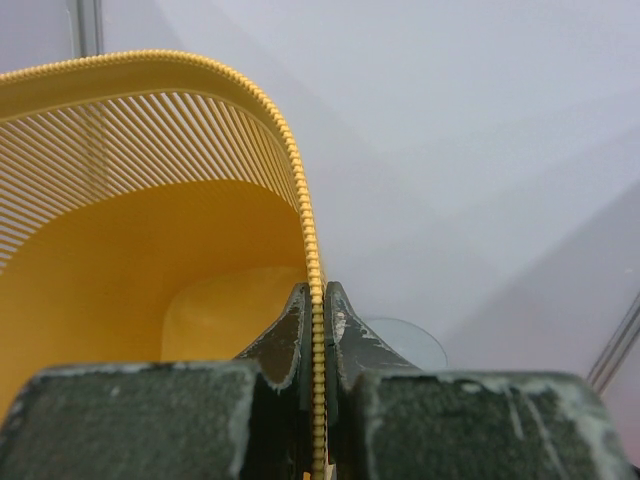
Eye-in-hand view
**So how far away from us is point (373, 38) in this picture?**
Roughly 63.3 cm

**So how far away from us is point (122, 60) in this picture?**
Roughly 16.8 cm

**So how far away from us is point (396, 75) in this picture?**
Roughly 66.1 cm

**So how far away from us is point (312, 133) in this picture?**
Roughly 69.2 cm

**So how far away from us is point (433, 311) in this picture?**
Roughly 89.4 cm

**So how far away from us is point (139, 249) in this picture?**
Roughly 24.7 cm

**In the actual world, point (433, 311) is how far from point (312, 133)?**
Roughly 48.8 cm

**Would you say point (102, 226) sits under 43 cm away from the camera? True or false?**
True

